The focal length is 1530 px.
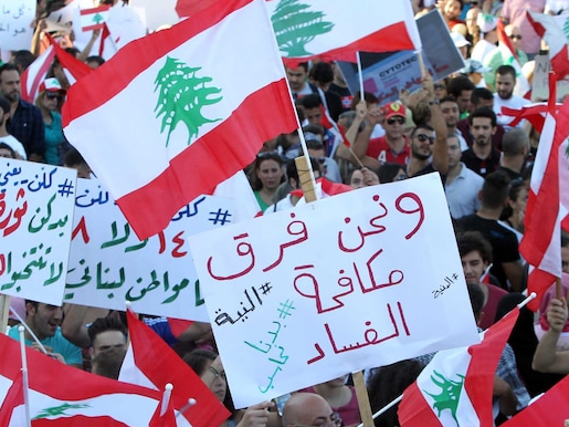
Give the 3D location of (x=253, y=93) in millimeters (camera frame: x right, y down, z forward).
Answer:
(-129, -500, 6382)

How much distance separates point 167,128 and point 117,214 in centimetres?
210

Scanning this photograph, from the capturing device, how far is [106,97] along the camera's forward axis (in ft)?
21.3

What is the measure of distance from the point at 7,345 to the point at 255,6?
1.96m

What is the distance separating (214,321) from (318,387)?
194 centimetres

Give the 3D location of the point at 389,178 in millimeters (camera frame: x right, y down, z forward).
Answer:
(774, -257, 11234)

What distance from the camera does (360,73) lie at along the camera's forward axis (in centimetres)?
1268

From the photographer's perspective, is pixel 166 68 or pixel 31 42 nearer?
pixel 166 68

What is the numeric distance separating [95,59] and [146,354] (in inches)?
353

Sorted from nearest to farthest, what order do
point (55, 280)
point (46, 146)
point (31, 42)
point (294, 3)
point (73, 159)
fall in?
point (55, 280), point (294, 3), point (73, 159), point (46, 146), point (31, 42)

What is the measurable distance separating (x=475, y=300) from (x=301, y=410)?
2190mm

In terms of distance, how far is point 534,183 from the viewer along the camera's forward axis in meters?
8.51

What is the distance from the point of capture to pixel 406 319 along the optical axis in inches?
232

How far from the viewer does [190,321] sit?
341 inches

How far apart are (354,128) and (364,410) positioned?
6.96 meters

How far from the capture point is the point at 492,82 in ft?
53.0

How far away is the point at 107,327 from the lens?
27.3ft

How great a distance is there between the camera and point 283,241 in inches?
231

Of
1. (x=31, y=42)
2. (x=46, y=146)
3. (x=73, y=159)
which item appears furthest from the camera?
(x=31, y=42)

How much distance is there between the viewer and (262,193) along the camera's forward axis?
11.2 m

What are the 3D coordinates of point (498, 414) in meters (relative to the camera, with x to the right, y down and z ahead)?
(1.17, 1.09, 8.26)

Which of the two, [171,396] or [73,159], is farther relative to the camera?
[73,159]

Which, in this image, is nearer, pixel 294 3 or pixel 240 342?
pixel 240 342
